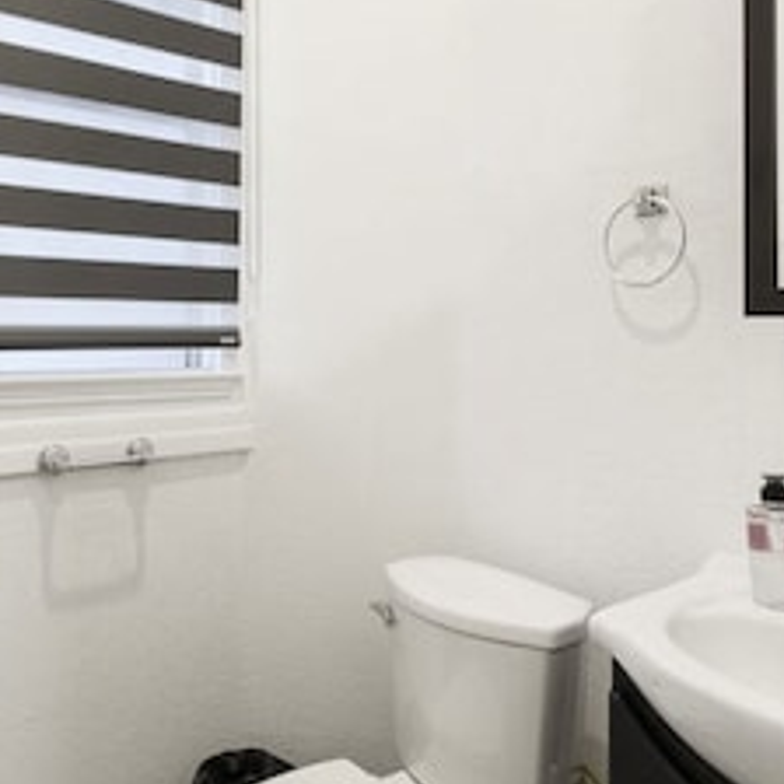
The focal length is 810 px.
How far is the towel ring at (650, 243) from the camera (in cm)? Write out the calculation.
Edges: (642, 184), (642, 290)
True size ~ 16.6 cm
Apparent size = 290 - 184 = 106 px
Distance = focal length * true size / apparent size = 810 * 16.6 / 106 = 126.8 cm
